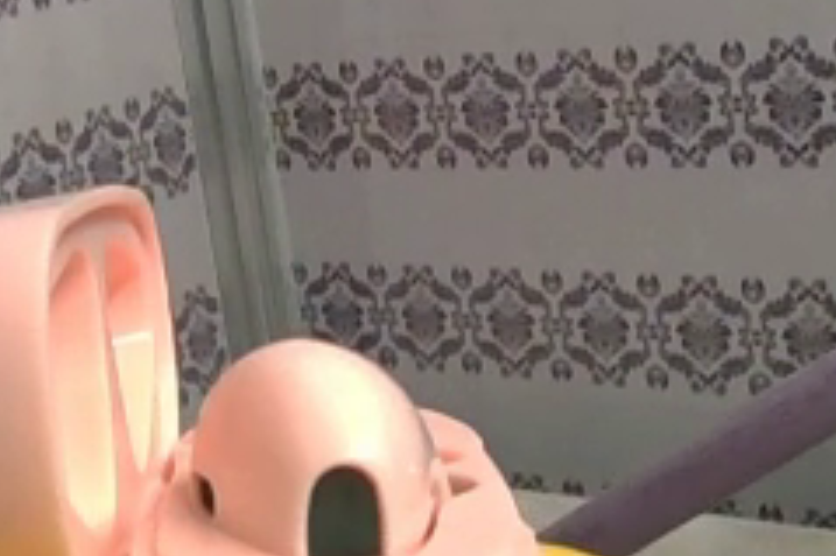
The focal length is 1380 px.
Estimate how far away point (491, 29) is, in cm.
80.0
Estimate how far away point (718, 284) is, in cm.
76.1
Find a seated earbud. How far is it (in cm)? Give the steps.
Position in the image: (316, 459)
Opposite edges: (200, 413), (440, 500)
Span in pixels = √((440 - 200)² + (500 - 413)²) = 255 px
Actual span ≈ 1.3 cm
Depth = focal length × actual span / span in pixels = 1380 × 1.3 / 255 = 7.0 cm
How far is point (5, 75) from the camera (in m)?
0.757
